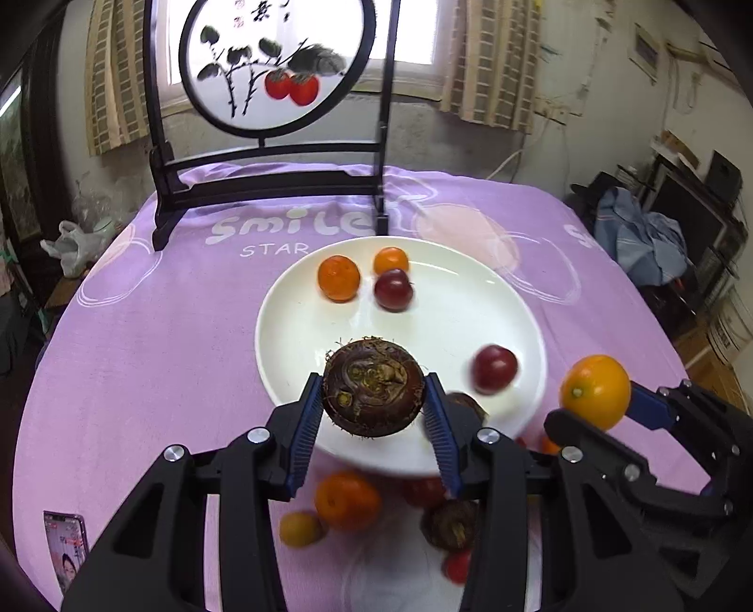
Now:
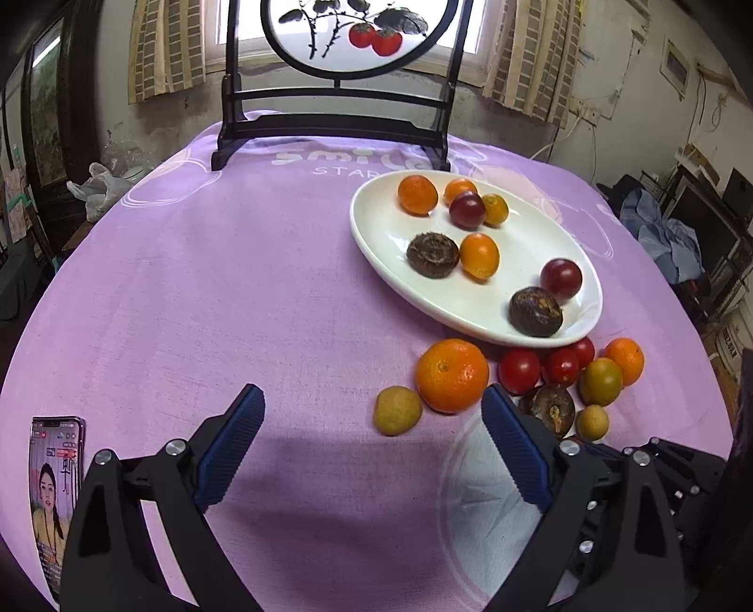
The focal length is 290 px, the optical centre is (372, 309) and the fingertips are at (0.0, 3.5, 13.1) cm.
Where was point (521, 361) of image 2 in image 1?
[422, 486]
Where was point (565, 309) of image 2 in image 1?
[497, 402]
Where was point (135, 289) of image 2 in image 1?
[98, 404]
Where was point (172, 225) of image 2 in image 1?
[118, 331]
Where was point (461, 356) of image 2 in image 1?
[350, 493]
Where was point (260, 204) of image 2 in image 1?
[189, 302]
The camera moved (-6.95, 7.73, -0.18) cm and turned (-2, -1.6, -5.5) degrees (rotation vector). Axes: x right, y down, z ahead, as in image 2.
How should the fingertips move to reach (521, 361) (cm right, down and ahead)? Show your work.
Match in image 1: (422, 486)
Lens distortion: too large to triangulate
Estimated depth ≈ 16.6 cm
Right of the camera ≈ 9.6 cm
Down from the camera ≈ 3.3 cm
Offset = (right, down, depth) - fingertips = (9.6, 3.3, 16.6) - (0.0, 3.5, 13.1) = (9.6, -0.2, 3.5) cm
Between the fingers? no
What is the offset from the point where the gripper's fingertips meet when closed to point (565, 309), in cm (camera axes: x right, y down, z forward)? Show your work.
Match in image 1: (497, 402)
Lens distortion: too large to triangulate
Estimated depth ≈ 22.4 cm
Right of the camera ≈ 17.9 cm
Down from the camera ≈ -0.1 cm
Offset = (right, down, depth) - fingertips = (17.9, -0.1, 22.4) - (0.0, 3.5, 13.1) = (17.9, -3.6, 9.3) cm
Between the fingers? no
